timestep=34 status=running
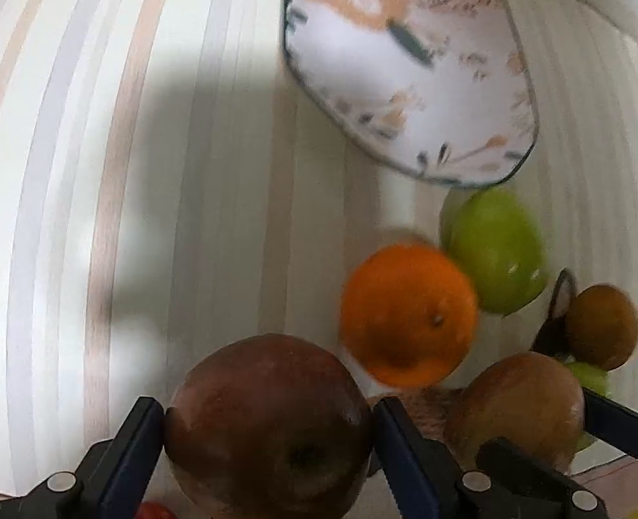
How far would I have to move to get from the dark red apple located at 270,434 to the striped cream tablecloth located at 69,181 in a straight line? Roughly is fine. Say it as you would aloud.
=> one hundred fifty-five millimetres
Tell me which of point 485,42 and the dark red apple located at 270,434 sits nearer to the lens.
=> the dark red apple located at 270,434
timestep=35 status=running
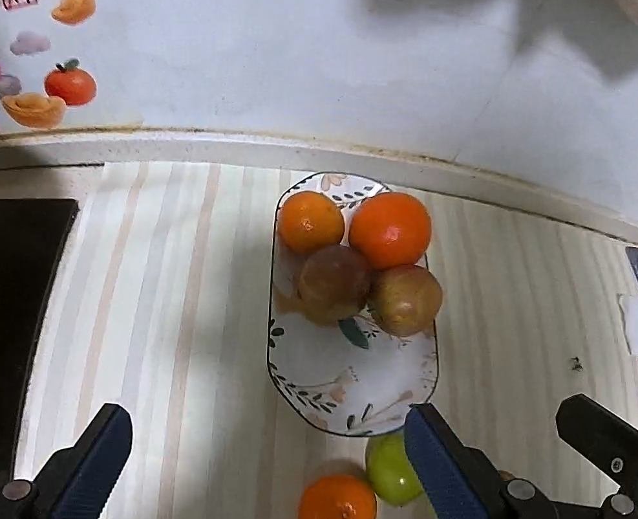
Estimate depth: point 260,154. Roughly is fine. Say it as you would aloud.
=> four hundred thirty-eight millimetres
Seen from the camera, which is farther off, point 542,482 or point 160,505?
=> point 542,482
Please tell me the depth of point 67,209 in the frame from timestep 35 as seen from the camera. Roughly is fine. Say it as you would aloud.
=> three hundred seventy-seven millimetres
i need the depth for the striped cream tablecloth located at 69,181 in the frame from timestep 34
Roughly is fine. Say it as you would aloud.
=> one hundred sixty-four millimetres
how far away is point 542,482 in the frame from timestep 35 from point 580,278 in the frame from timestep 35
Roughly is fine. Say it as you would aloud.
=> two hundred ninety-three millimetres
